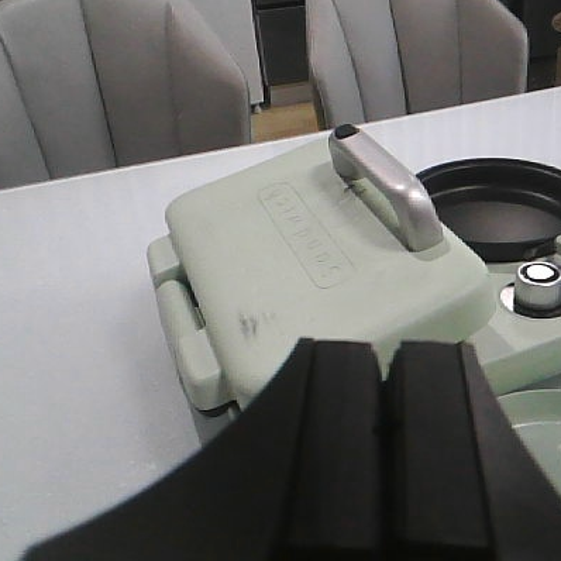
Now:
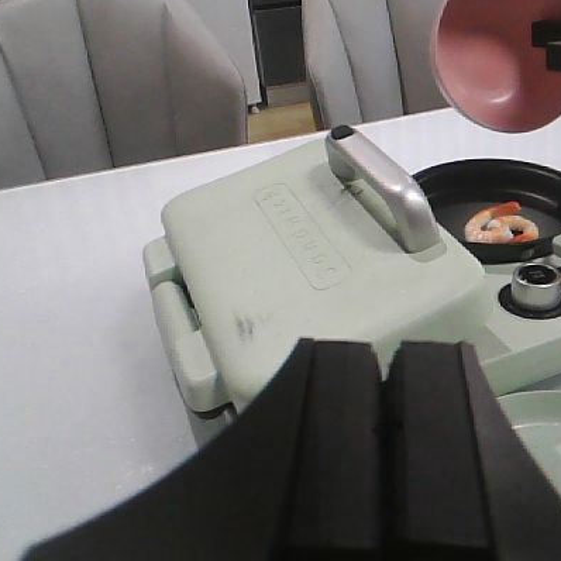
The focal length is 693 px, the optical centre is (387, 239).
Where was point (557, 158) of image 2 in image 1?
[560, 158]
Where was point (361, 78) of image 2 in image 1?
[364, 77]
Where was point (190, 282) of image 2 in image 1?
[194, 281]
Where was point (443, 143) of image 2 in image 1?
[446, 142]
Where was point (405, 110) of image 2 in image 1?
[408, 110]
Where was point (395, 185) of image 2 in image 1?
[398, 184]
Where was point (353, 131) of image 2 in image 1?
[356, 130]
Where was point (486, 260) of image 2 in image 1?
[489, 259]
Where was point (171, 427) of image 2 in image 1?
[174, 425]
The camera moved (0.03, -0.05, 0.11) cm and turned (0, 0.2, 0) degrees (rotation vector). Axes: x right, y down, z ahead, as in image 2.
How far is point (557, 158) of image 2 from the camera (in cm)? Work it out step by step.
Same point in image 1: (560, 158)
Lens distortion: small
With the camera's turn undone = (560, 158) rotated by (0, -0.2, 0) degrees = (557, 158)
Disparity in x = 557 - 557 = 0 px, too small to triangulate
Depth by eye ≈ 85.5 cm
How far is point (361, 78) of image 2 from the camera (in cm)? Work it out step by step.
Same point in image 1: (364, 77)
Lens distortion: small
With the camera's turn undone = (364, 77) rotated by (0, -0.2, 0) degrees = (362, 77)
Disparity in x = 362 - 361 = 1 px, too small to triangulate
Depth by eye ≈ 141.0 cm
